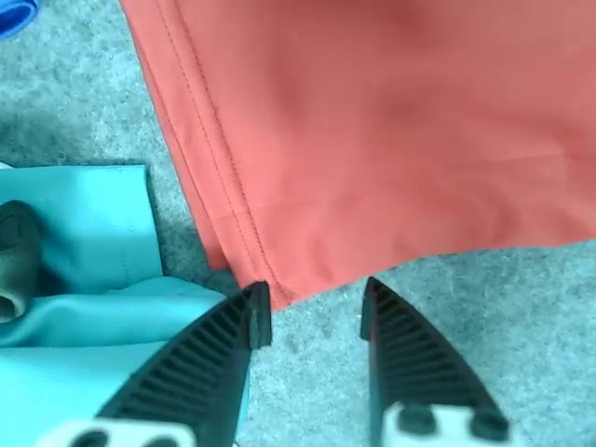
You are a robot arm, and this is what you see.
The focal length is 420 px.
the teal shirt at <84, 308> distance from lens: 0.163 meters.
real distance the point at <77, 308> to the teal shirt at <84, 308>: 0.002 meters.
true distance the point at <493, 420> to the point at <540, 124>: 0.148 meters.
lens-to-point at <127, 196> distance: 0.184 meters.
line length the point at <209, 299> to the point at <127, 196>: 0.058 meters.
the point at <209, 299> distance to camera: 0.178 meters.
the point at <540, 124> depth estimate: 0.181 meters.
which farther the point at <291, 210> vs the point at <493, 420>: The point at <291, 210>.
